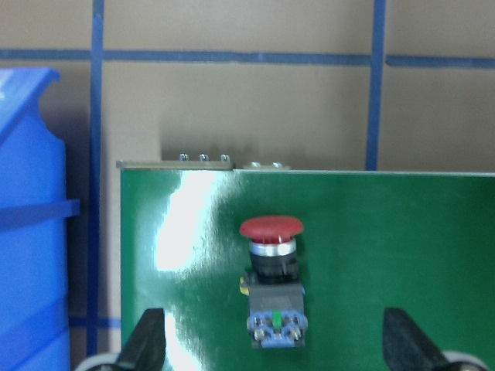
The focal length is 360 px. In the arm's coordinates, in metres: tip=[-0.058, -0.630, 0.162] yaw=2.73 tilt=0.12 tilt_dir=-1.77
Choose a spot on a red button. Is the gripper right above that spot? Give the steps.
Red button: at (272, 270)
Spot straight below the gripper: (272, 273)
Offset right in the image ≈ 0.000 m
Offset up in the image ≈ 0.003 m
Image right, in the arm's axes = (cos(yaw), sin(yaw)) = (cos(2.73), sin(2.73)) = (-0.916, 0.400)
Image up, in the arm's axes = (-sin(yaw), cos(yaw)) = (-0.400, -0.916)
Move = offset right · image right + offset up · image up = 0.000 · (-0.916, 0.400) + 0.003 · (-0.400, -0.916) = (-0.001, -0.003) m
Target = tip + move = (-0.058, -0.630) + (-0.001, -0.003) = (-0.059, -0.633) m
Distance to move = √((-0.001)² + (-0.003)²) = 0.003 m
Lined up (within 0.02 m)? 0.003 < 0.02, so yes
